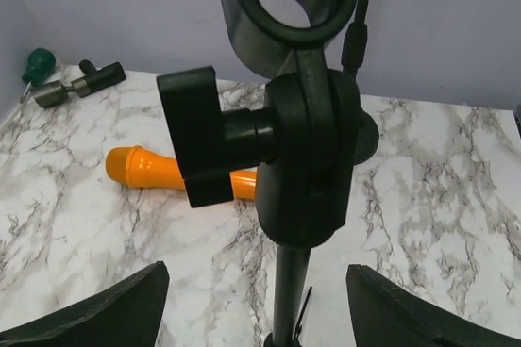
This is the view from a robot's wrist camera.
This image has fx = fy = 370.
Can you tell me the distance from the gripper's fingers to the orange microphone? Measure in millimetres. Roughly is fine. Tell me briefly. 315 mm.
